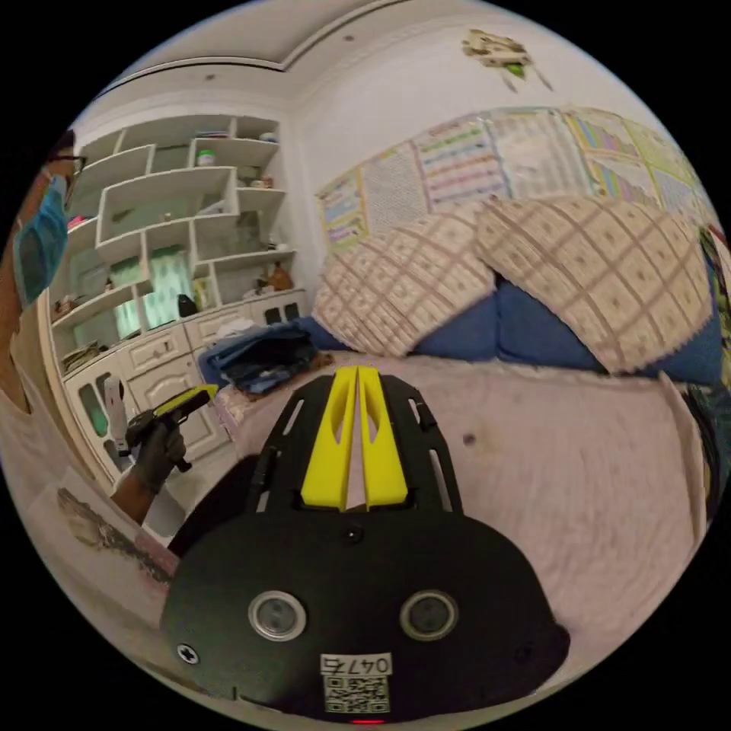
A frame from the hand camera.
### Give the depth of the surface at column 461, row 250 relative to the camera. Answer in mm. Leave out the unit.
861

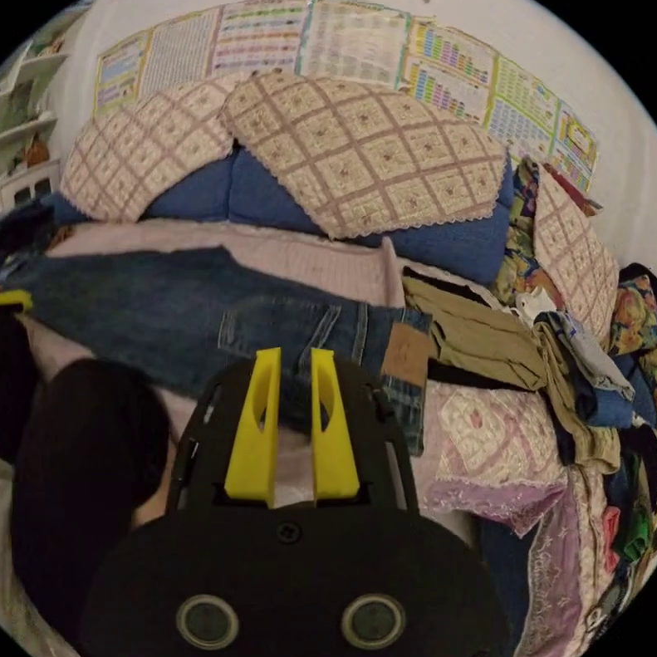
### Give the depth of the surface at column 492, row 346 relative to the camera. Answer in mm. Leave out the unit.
557

